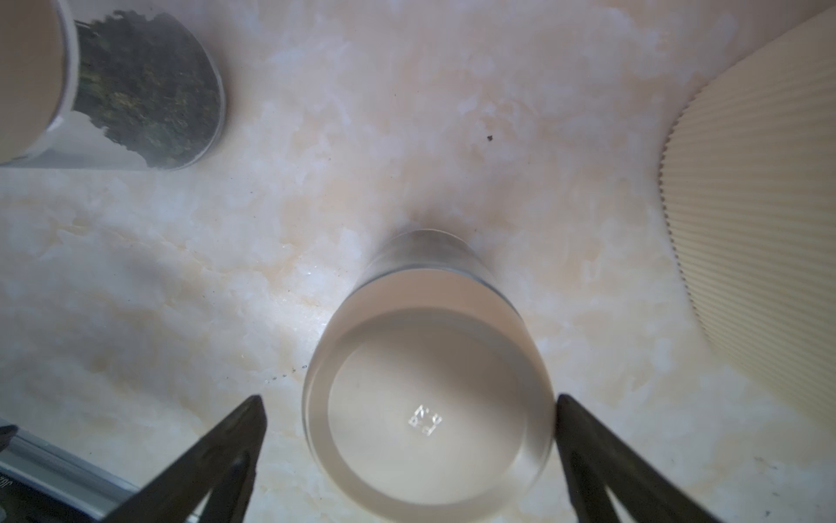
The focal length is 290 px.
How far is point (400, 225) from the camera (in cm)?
19.5
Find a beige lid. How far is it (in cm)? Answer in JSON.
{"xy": [431, 400], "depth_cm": 8.8}
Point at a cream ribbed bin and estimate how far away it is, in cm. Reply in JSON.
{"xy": [747, 180], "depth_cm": 13.5}
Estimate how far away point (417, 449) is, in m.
0.092
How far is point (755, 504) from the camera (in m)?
0.222
